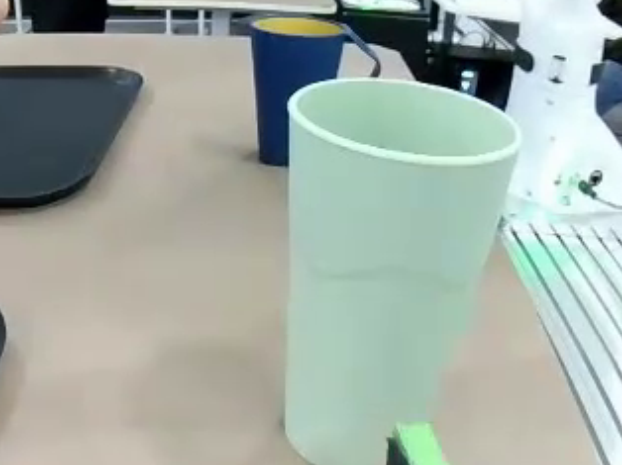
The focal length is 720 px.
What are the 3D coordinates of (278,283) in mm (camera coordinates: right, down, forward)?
(-20, 32, 443)

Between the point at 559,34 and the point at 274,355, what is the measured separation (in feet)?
2.029

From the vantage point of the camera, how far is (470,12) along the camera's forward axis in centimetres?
219.1

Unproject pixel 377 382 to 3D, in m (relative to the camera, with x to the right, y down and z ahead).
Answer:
(0.027, 0.059, 0.278)

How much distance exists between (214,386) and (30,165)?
0.993 ft

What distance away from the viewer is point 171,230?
48.7 centimetres

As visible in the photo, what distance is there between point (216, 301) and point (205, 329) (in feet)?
0.092

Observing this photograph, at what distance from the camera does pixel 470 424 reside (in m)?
0.346

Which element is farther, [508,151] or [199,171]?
[199,171]

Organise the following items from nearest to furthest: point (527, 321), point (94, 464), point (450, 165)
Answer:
point (450, 165) < point (94, 464) < point (527, 321)

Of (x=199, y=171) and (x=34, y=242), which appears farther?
(x=199, y=171)

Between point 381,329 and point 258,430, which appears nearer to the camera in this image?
point 381,329

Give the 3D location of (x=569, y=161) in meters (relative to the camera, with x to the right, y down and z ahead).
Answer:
(0.327, -0.089, 0.865)

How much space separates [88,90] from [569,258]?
573 millimetres

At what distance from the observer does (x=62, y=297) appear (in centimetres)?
40.5

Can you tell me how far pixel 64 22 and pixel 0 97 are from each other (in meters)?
1.475

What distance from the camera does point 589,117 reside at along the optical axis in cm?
86.5

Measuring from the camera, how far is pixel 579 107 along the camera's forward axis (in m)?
0.848

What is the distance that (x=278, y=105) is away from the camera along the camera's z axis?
574 millimetres

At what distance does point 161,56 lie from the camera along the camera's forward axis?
34.80 inches

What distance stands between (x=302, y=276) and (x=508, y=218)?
63.6cm

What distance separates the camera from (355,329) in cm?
26.6

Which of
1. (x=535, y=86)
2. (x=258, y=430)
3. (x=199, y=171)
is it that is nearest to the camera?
(x=258, y=430)
